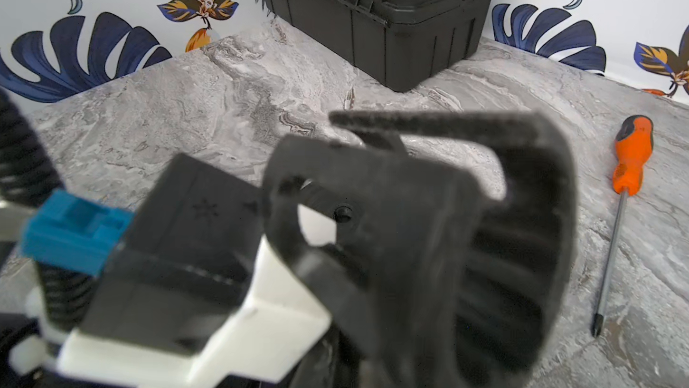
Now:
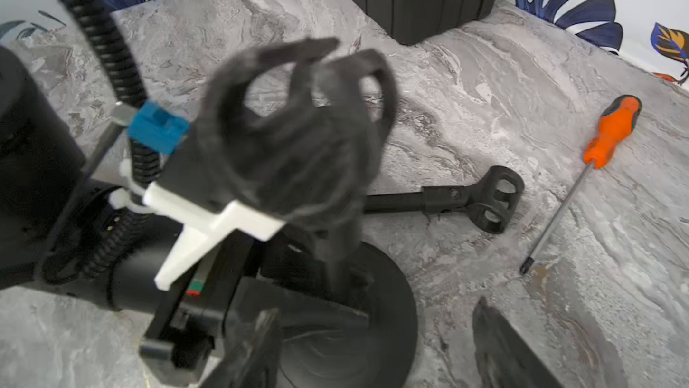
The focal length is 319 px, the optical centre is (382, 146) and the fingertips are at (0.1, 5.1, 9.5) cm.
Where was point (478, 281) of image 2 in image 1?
[550, 356]
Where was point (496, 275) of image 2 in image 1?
[567, 343]
